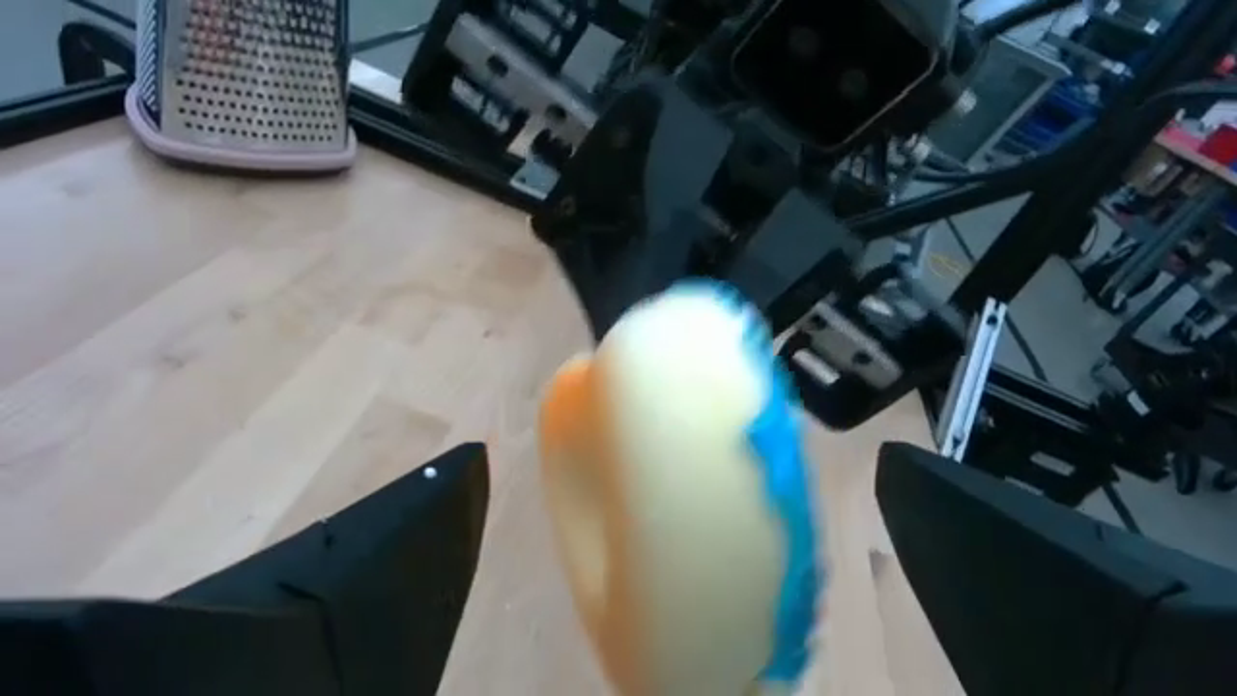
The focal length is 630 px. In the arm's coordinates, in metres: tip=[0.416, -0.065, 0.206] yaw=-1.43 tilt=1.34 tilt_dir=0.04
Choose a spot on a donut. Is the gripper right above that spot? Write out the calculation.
Donut: pixel (677, 505)
Spot straight below the gripper: (681, 463)
Gap right in the picture ≈ -0.005 m
Gap up in the picture ≈ -0.016 m
Picture right, in the arm's axes = (cos(yaw), sin(yaw)) = (cos(-1.43), sin(-1.43)) = (0.140, -0.990)
Picture up, in the arm's axes = (-sin(yaw), cos(yaw)) = (0.990, 0.140)
Move = gap right · picture right + gap up · picture up = -0.005 · (0.140, -0.990) + (-0.016) · (0.990, 0.140) = (-0.017, 0.003) m
Goal = tip + move = (0.416, -0.065) + (-0.017, 0.003) = (0.399, -0.062) m
Length of the move = √((-0.017)² + 0.003²) = 0.017 m
Lined up (within 0.02 m)? 0.017 < 0.02, so yes
